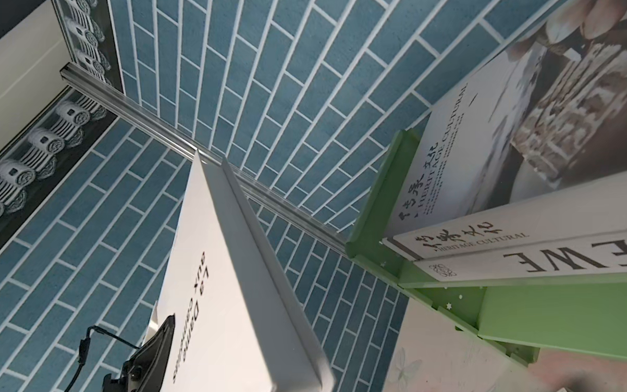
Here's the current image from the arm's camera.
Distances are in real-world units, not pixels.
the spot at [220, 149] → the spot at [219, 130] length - 0.073 m.
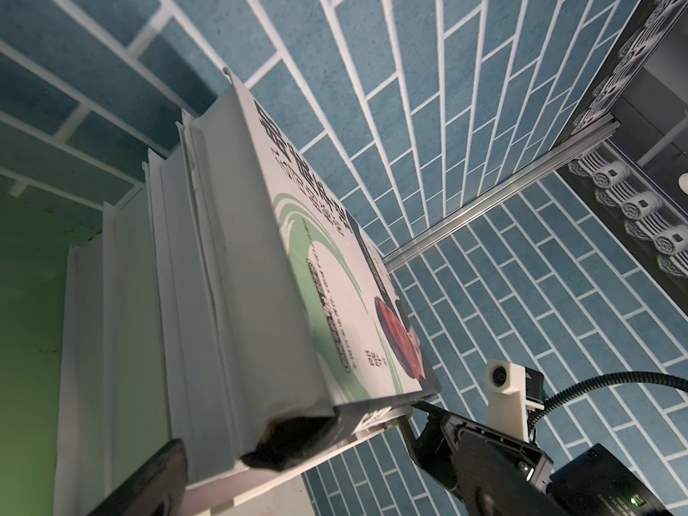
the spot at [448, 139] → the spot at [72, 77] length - 0.422 m.
